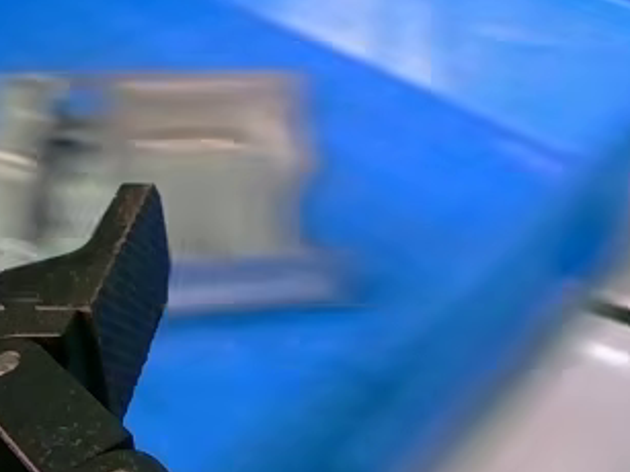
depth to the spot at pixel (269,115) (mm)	361
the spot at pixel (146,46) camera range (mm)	419
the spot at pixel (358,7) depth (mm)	398
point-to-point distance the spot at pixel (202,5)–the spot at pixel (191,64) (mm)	60
